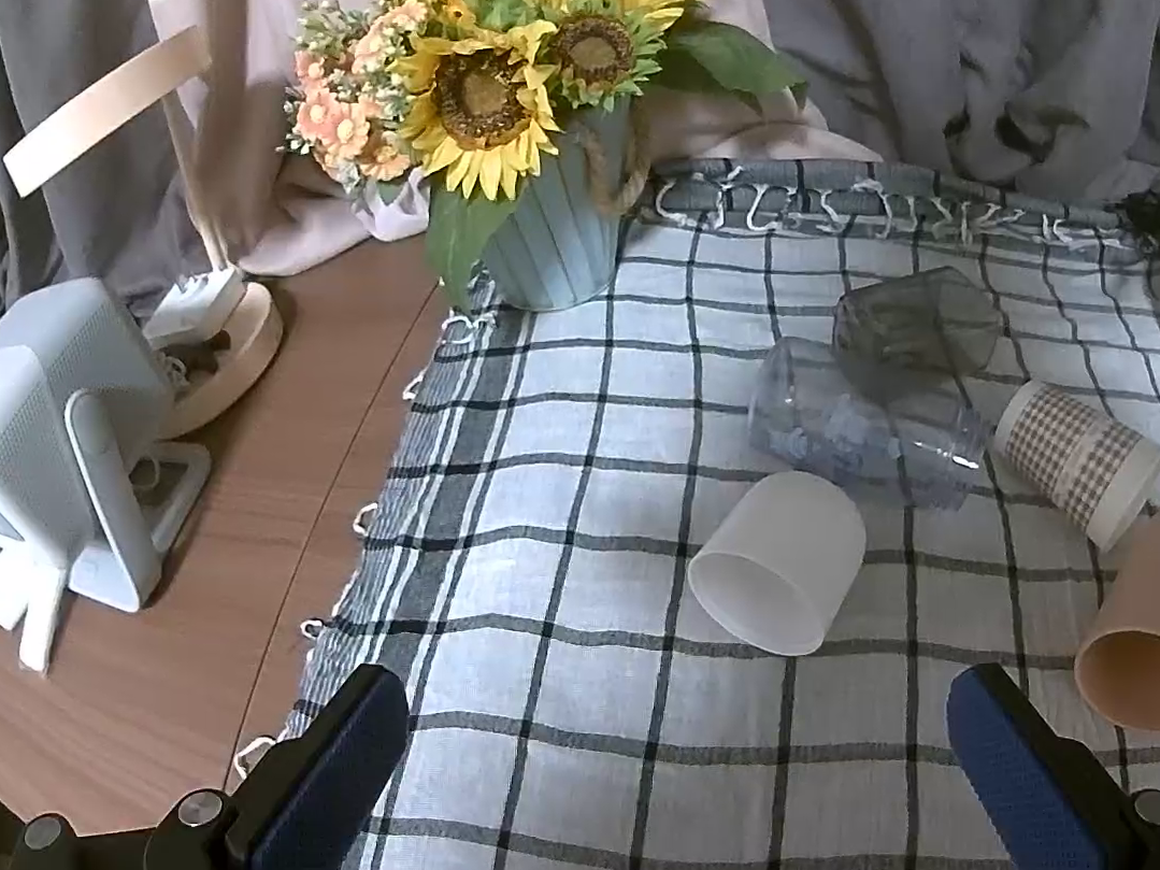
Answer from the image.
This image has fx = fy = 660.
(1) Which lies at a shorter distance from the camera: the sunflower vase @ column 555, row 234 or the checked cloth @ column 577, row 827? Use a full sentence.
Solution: When the sunflower vase @ column 555, row 234 and the checked cloth @ column 577, row 827 are compared by distance to the camera, the closer is the checked cloth.
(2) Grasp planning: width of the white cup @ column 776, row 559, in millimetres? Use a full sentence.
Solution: The span of the white cup @ column 776, row 559 from edge to edge is 65 mm.
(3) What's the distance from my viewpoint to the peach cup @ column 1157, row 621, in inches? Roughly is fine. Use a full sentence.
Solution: The peach cup @ column 1157, row 621 is at a depth of 9 in.
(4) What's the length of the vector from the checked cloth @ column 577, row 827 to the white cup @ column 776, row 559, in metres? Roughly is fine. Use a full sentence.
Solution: From the checked cloth @ column 577, row 827 to the white cup @ column 776, row 559 it is 0.15 m.
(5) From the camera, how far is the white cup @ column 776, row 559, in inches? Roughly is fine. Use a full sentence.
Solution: In camera coordinates, the white cup @ column 776, row 559 has a depth of 10 in.
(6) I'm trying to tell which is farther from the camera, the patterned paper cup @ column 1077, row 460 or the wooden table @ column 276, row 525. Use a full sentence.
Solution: Depth comparison of the patterned paper cup @ column 1077, row 460 and the wooden table @ column 276, row 525: the farther is the wooden table.
